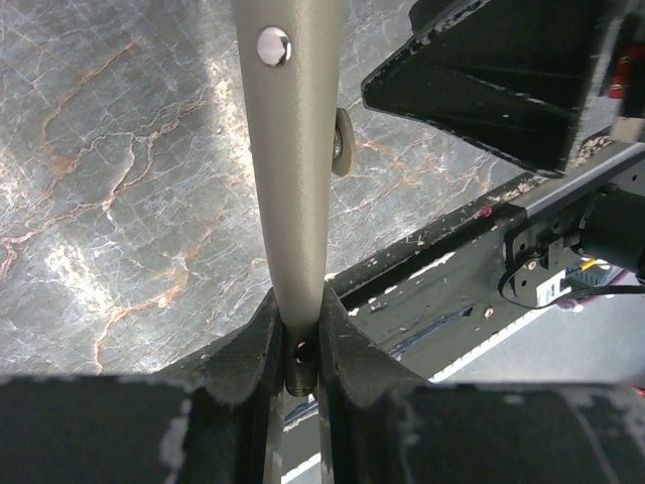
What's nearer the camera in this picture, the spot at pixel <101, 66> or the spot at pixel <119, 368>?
the spot at pixel <101, 66>
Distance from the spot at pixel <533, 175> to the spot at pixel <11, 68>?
roughly 14.1 in
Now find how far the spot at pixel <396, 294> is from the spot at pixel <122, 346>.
roughly 7.7 in
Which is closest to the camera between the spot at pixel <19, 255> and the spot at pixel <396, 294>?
the spot at pixel <19, 255>
